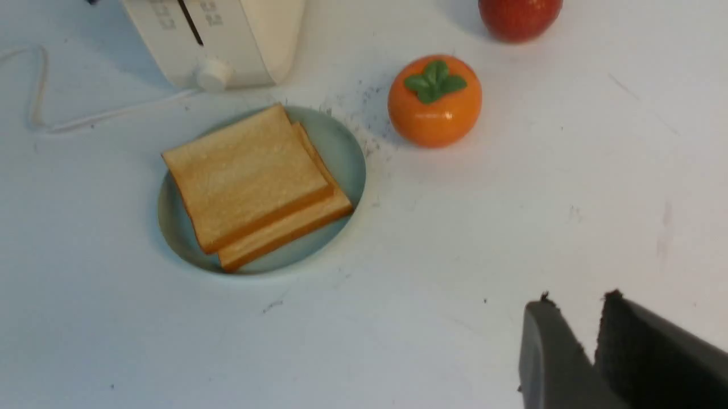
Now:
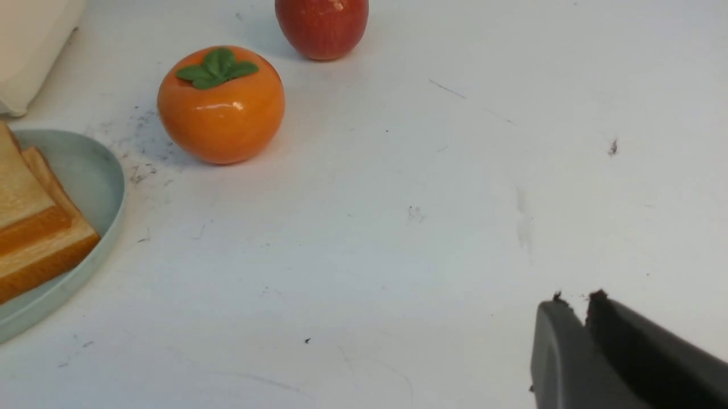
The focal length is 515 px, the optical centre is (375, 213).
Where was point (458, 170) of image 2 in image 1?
[617, 178]
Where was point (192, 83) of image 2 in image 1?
[417, 94]
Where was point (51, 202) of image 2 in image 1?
[325, 181]
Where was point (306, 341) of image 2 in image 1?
[484, 300]
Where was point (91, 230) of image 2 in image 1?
[347, 200]
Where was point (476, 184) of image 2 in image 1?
[629, 194]
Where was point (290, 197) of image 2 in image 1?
[477, 184]
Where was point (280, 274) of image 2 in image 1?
[468, 249]
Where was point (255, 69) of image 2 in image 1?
[464, 85]
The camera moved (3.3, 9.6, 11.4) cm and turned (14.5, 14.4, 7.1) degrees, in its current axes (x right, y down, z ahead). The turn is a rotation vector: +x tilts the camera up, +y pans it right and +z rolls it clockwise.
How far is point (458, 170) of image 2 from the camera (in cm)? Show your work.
In image 1: (617, 178)
Lens distortion: small
Corrected for the turn = (617, 178) rotated by (-14.5, -14.4, -7.1) degrees = (476, 287)
Disparity in y = 287 − 170 = 117 px
Pixels from centre = 287 − 213 = 74 px
Depth = (focal length × move down − pixels from centre × move ahead) ÷ disparity = (515 × 9.6 − 74 × 11.4) ÷ 117 = (4944 − 843.6) ÷ 117 = 4100.4 ÷ 117 = 35.0 cm
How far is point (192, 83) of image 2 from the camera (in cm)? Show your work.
In image 1: (417, 94)
Lens distortion: small
Corrected for the turn = (417, 94) rotated by (-14.5, -14.4, -7.1) degrees = (280, 230)
Disparity in y = 230 − 83 = 147 px
Pixels from centre = 230 − 213 = 17 px
Depth = (focal length × move down − pixels from centre × move ahead) ÷ disparity = (515 × 9.6 − 17 × 11.4) ÷ 147 = (4944 − 193.8) ÷ 147 = 4750.2 ÷ 147 = 32.3 cm
